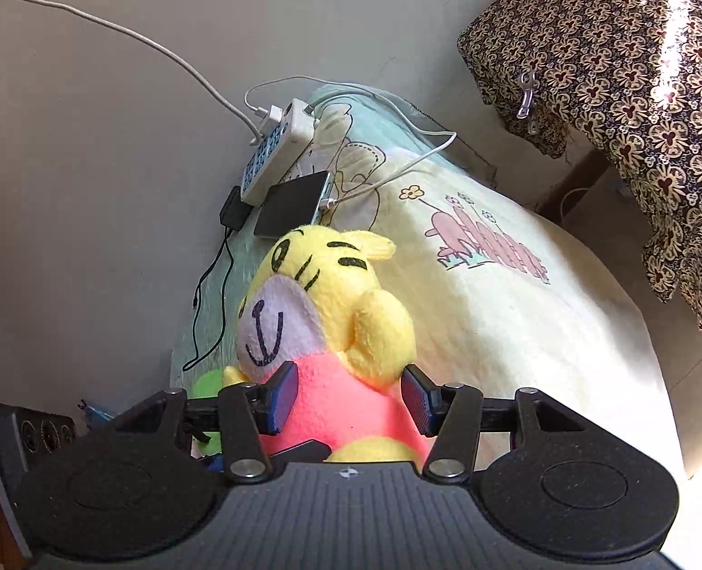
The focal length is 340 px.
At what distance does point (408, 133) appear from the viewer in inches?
14.52

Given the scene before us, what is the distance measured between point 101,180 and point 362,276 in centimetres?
57.4

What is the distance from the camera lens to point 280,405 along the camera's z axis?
10.5 cm

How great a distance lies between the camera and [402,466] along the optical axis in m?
0.057

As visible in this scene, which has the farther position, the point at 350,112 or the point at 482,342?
the point at 350,112

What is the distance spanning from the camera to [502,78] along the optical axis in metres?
0.344

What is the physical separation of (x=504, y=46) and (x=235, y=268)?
1.697 ft

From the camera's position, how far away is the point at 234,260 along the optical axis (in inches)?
20.73

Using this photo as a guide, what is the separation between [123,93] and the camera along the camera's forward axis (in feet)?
1.250

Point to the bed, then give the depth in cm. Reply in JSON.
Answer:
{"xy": [507, 310], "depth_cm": 16.0}

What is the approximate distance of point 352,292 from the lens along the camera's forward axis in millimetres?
157

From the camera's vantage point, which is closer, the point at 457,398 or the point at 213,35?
the point at 457,398

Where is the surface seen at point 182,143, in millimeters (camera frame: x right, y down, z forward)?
(-279, -235, 479)

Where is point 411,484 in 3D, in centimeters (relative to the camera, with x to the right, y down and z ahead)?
(1.1, 3.5, 5.2)

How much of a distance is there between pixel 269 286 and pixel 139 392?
1.022m

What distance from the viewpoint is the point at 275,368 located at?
0.164 meters

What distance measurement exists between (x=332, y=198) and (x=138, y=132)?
0.392 meters
